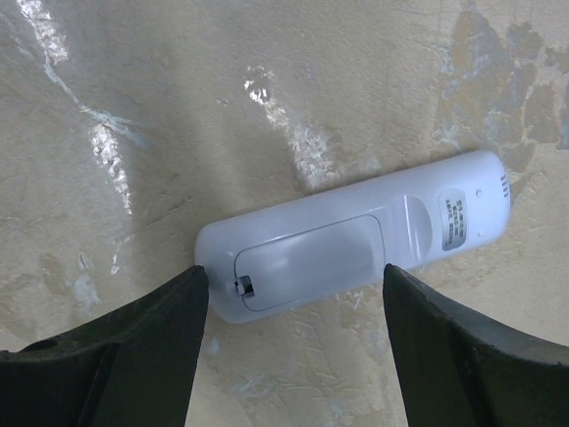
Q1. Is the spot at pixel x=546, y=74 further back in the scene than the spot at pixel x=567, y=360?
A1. Yep

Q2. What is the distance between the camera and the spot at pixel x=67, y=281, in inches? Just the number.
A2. 6.2

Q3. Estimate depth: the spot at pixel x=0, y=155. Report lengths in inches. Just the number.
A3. 5.6

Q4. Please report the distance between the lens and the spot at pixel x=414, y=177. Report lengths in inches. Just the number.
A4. 6.5

